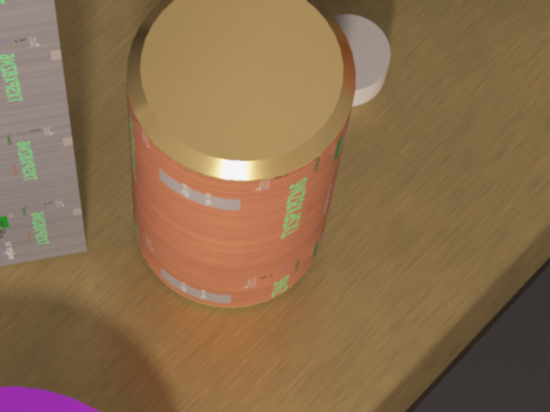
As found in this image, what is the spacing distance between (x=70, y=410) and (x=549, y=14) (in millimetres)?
234

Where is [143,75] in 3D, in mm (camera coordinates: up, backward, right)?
(37, -501, -37)

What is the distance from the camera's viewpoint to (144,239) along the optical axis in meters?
0.59

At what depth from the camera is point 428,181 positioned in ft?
2.06

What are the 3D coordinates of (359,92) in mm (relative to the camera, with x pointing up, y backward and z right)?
(40, -625, 30)

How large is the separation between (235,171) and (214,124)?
0.01 metres

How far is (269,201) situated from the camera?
1.685 ft

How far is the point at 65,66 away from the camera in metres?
0.64

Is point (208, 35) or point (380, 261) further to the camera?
point (380, 261)

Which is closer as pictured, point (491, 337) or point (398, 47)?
point (491, 337)

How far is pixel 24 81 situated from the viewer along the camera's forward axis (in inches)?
18.83

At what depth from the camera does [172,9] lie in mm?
509

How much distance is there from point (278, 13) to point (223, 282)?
10.6cm

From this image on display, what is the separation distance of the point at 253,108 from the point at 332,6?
0.16m

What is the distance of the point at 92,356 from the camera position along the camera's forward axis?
1.957 ft

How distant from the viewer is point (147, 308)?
1.981 ft
